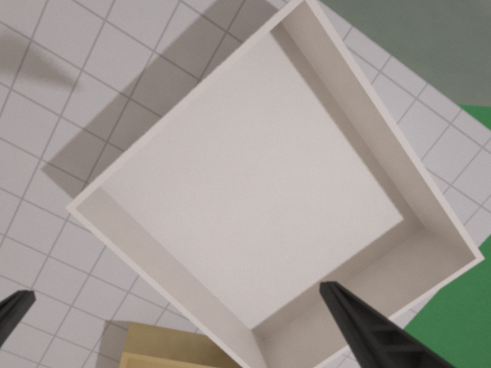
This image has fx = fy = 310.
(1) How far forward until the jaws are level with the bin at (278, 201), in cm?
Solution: approx. 22.5 cm
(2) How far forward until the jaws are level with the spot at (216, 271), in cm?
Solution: approx. 22.1 cm
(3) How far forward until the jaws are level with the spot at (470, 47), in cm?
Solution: approx. 30.2 cm
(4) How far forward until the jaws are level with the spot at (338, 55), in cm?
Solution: approx. 16.6 cm
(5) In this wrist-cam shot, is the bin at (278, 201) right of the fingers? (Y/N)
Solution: Y
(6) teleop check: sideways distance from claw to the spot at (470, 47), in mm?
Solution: right: 316 mm
